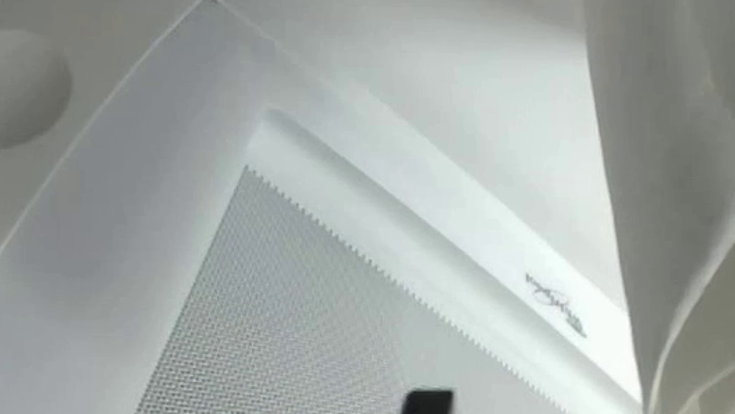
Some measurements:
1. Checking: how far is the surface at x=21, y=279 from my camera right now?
25.1 centimeters
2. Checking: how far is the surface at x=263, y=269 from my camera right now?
34.4 centimeters
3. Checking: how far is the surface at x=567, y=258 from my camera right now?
48.8 centimeters
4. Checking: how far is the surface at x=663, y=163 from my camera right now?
23.0 centimeters
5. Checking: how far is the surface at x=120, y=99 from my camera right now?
32.3 centimeters
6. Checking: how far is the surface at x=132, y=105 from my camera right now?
32.6 centimeters
